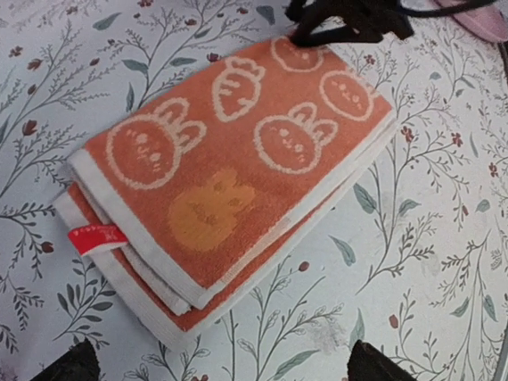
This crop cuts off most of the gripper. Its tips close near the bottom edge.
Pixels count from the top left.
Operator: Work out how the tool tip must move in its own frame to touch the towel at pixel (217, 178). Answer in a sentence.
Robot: In the end effector's own frame, reaching the towel at pixel (217, 178) takes a move of 0.5 centimeters to the left, 2.2 centimeters up and 12.3 centimeters forward.
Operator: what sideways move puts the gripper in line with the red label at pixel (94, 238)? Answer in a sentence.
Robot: The lateral shift required before the jaws line up with the red label at pixel (94, 238) is 8.0 centimeters to the left.
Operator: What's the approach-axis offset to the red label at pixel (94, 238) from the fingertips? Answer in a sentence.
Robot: The forward distance from the fingertips along the tool axis to the red label at pixel (94, 238) is 8.9 centimeters.
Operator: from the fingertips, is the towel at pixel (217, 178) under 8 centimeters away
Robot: no
